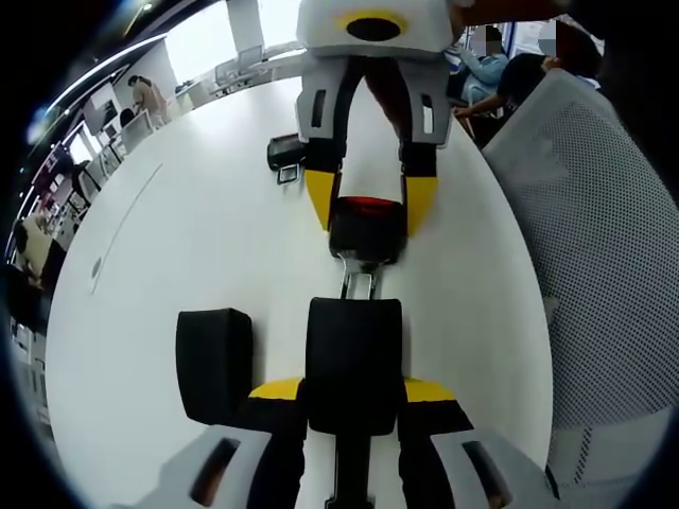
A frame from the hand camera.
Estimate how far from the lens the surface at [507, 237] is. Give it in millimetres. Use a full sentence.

The distance between the lens and the surface at [507, 237] is 177 millimetres.

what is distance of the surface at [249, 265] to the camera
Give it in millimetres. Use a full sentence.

Measured from the camera, the surface at [249, 265] is 171 millimetres away.

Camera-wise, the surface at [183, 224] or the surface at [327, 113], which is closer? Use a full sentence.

When the surface at [183, 224] and the surface at [327, 113] are compared by distance to the camera, the closer is the surface at [327, 113].

